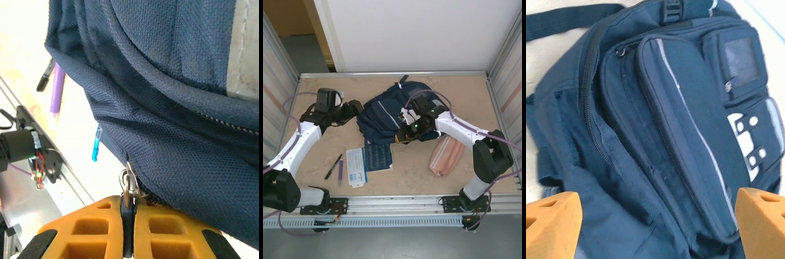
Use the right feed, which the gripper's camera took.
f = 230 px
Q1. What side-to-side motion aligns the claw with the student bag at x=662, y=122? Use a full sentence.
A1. The off-center distance of the student bag at x=662, y=122 from the gripper centerline is 0.006 meters right.

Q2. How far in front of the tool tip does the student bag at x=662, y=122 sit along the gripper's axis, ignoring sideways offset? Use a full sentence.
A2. Looking down the gripper's axis, the fingertips are behind the student bag at x=662, y=122 by 0.115 meters.

